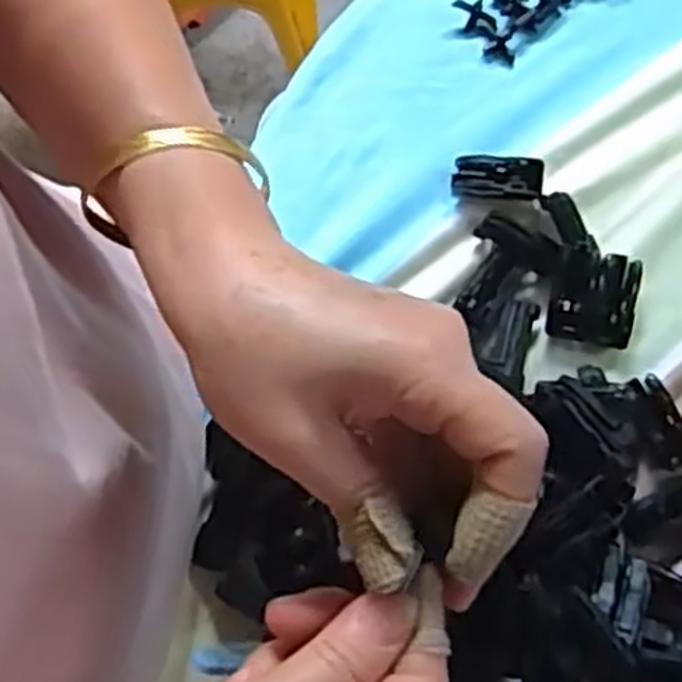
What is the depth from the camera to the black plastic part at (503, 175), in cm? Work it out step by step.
Edge pixels: (451, 175), (543, 180)
Actual size across the line of sight ≈ 4.9 cm
Size in the image = √((543 - 451)² + (180 - 175)²) = 92 px
Focal length ≈ 990 px
Distance from the camera = focal length · actual size / size in the image = 990 · 4.9 / 92 = 52.7 cm
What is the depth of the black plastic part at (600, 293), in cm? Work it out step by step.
Edge pixels: (605, 254), (586, 344)
Actual size across the line of sight ≈ 4.7 cm
Size in the image = √((605 - 586)² + (344 - 254)²) = 92 px
Distance from the camera = focal length · actual size / size in the image = 990 · 4.7 / 92 = 50.6 cm
